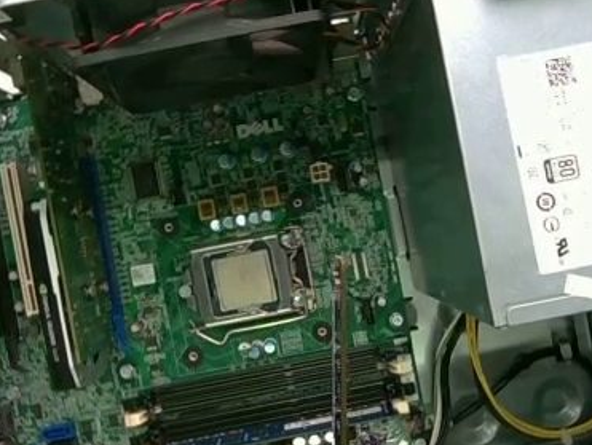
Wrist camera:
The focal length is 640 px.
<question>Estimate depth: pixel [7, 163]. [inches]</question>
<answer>That's 14.3 in.</answer>
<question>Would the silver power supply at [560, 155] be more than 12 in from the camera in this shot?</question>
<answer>No.</answer>
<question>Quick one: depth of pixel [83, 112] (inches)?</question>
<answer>About 14.3 in.</answer>
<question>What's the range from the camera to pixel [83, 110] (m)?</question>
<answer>0.364 m.</answer>
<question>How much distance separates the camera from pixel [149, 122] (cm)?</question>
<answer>Looks like 36.4 cm.</answer>
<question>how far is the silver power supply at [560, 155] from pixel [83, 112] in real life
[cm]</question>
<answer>I get 26.0 cm.</answer>
